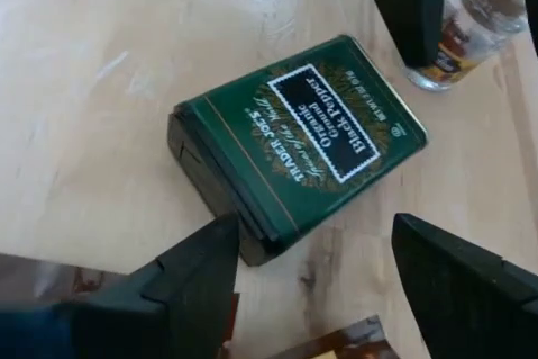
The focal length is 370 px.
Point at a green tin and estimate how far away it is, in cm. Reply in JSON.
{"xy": [291, 137], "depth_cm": 12.1}
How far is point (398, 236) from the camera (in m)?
0.10
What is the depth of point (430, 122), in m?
0.19
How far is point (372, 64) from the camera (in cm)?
14.8
